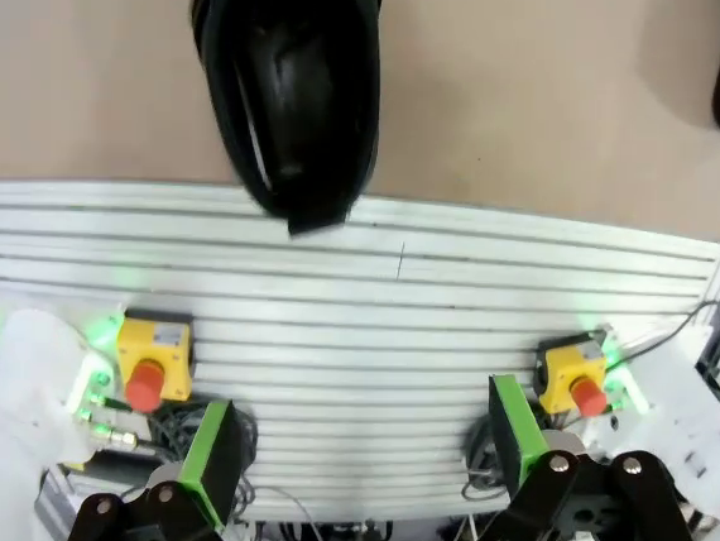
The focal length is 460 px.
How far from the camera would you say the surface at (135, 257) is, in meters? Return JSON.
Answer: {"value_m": 0.433}
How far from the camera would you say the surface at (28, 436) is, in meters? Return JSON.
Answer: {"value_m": 0.335}
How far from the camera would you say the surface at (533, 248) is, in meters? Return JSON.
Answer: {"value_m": 0.476}
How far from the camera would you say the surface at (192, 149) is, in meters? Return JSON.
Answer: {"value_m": 0.256}
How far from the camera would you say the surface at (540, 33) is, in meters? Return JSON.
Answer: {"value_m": 0.240}
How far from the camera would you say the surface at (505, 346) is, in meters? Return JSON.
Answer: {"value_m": 0.544}
